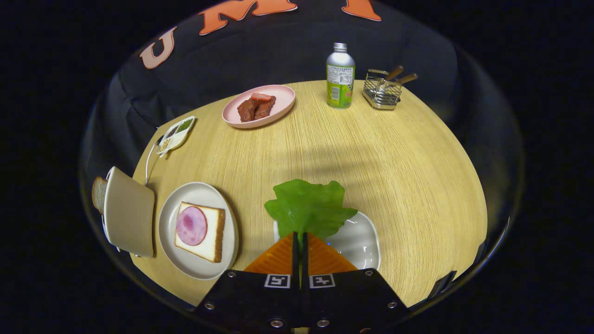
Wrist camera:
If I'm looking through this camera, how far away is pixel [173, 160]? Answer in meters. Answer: Approx. 0.329 meters.
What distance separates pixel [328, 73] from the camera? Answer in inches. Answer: Approx. 10.3 inches.
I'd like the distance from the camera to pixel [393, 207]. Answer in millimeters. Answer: Approx. 204 millimeters.
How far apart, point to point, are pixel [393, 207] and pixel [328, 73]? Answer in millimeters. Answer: Approx. 331 millimeters.
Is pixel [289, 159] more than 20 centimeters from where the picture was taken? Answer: Yep.
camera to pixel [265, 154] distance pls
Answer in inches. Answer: Approx. 11.4 inches.
